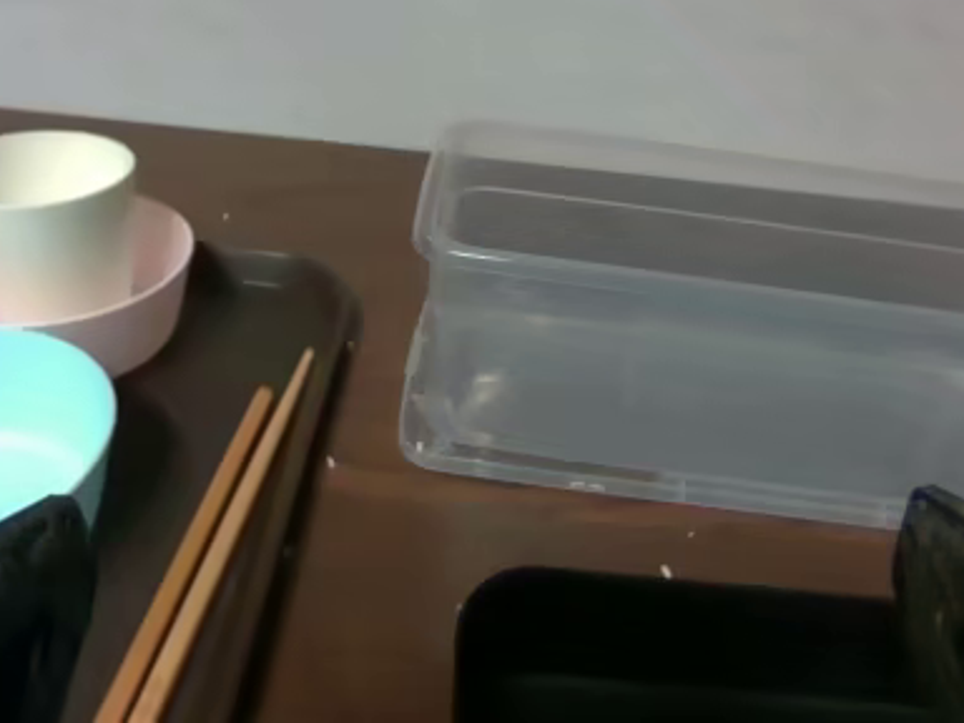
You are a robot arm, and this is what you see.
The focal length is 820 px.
Is the target, the chopsticks at column 222, row 535, left or right of where the fingers are? Format: JSON
=> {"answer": "left"}
How long is a straight line from the fingertips to the black bin at column 686, row 648 in centimeters? A rough figure will do. Format: JSON
=> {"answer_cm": 19}
In gripper-forward terms, how far away is the chopsticks at column 222, row 535 from the tips in centimeters? A rough figure will do. Format: JSON
=> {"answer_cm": 15}
